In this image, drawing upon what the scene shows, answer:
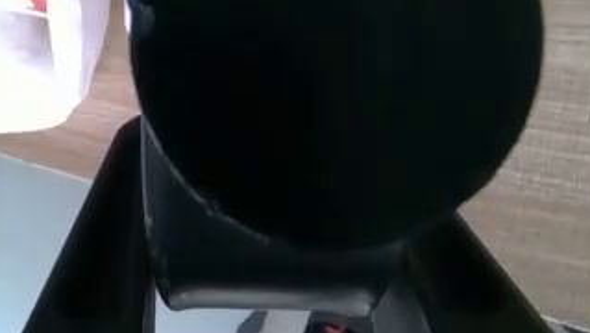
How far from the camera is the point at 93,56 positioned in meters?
0.393

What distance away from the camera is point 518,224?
313mm

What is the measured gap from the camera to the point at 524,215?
1.024ft

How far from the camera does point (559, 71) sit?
0.305 metres

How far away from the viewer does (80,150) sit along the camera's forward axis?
18.75 inches

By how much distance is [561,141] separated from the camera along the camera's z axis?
0.998ft

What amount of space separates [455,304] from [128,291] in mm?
46

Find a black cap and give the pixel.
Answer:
(339, 37)

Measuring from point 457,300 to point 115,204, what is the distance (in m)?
0.054

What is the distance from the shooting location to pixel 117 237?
0.301 ft

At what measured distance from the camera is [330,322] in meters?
0.975

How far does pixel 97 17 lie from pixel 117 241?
333 millimetres

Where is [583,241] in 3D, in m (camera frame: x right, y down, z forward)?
(0.129, 0.034, 0.299)

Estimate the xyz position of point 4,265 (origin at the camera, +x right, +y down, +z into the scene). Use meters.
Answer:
(-0.830, 0.285, 1.630)
